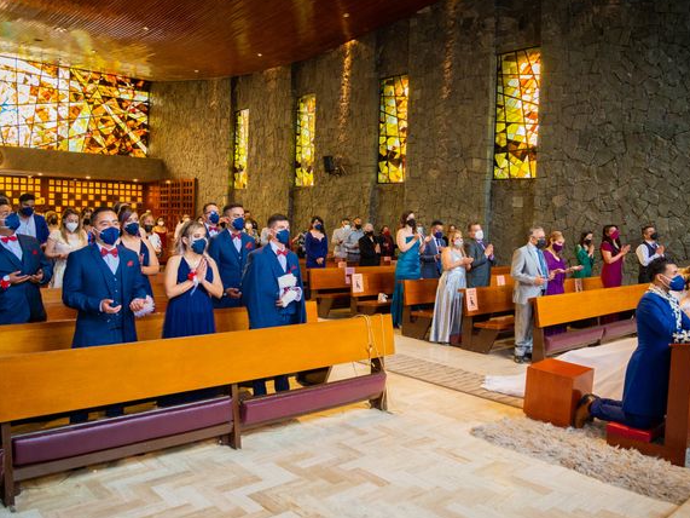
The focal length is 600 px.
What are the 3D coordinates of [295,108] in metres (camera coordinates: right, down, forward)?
(-1.46, -4.41, 17.59)

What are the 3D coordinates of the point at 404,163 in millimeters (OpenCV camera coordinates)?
(1427, -2290, 14511)

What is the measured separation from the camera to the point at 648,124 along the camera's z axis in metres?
10.0

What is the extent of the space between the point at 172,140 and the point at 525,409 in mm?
19749

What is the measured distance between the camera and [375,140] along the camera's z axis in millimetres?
14976

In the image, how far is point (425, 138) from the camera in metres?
13.6

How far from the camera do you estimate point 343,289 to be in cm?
1083

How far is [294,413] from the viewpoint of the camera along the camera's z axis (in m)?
4.29

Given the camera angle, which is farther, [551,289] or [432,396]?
[551,289]

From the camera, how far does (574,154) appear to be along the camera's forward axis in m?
11.0

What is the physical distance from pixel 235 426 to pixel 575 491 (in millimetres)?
2140

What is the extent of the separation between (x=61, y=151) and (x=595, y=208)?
17092mm

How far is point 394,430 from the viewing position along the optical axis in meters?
4.49

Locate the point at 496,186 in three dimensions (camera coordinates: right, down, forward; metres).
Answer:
(3.13, -1.49, 12.47)

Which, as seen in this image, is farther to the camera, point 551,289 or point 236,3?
point 236,3

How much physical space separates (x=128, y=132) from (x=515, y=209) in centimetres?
1607

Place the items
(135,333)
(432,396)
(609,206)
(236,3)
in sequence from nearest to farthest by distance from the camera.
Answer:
1. (135,333)
2. (432,396)
3. (609,206)
4. (236,3)

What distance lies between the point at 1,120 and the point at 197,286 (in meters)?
18.9

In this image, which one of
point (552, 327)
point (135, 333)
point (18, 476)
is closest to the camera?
point (18, 476)

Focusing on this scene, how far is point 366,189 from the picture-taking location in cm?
1509

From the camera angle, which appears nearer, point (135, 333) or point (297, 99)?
point (135, 333)

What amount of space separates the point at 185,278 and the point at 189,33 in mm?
12137

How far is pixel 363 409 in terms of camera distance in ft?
16.4
